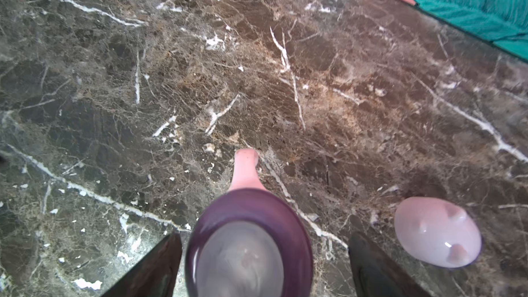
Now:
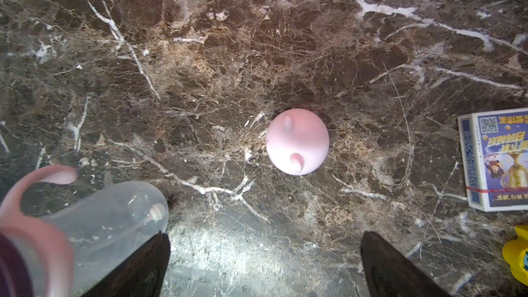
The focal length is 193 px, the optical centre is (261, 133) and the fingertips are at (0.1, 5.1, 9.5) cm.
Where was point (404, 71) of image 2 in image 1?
out of view
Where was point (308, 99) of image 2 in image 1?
[440, 195]
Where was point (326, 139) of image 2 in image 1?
[479, 244]
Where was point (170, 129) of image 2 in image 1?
[305, 159]
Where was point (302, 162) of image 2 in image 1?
[460, 256]
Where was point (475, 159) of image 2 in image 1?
out of view
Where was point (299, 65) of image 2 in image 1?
[438, 162]
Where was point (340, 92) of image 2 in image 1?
[471, 203]
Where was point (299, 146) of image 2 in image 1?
[463, 240]
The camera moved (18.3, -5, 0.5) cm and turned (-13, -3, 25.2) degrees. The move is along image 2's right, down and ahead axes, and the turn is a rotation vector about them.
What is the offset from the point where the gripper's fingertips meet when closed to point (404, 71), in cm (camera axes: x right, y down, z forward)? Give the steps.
Same point in image 1: out of view, so can't triangulate
Depth by eye ≈ 21.4 cm
Right of the camera ≈ 15.8 cm
Down from the camera ≈ -6.4 cm
Offset = (right, down, depth) - fingertips = (15.8, -6.4, 21.4) - (0.1, 5.1, 9.5) = (15.7, -11.5, 11.9) cm
Between the fingers? no
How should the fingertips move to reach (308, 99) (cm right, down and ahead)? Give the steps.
Same point in image 1: (440, 195)
Lens distortion: small
Corrected for the turn = (440, 195) rotated by (13, 3, -25.2) degrees = (460, 65)
Disparity in x = 460 - 308 = 152 px
Pixels from centre = 460 - 261 = 199 px
Depth = (focal length × move right - pixels from centre × move ahead) / disparity = (193 × 18.3 - 199 × 0.5) / 152 = (3531.9 - 99.5) / 152 = 3432.4 / 152 = 22.6 cm
Right of the camera ≈ 5.4 cm
Down from the camera ≈ -3.6 cm
Offset = (right, down, depth) - fingertips = (5.4, -3.6, 22.6) - (0.1, 5.1, 9.5) = (5.3, -8.7, 13.1) cm
Between the fingers? no
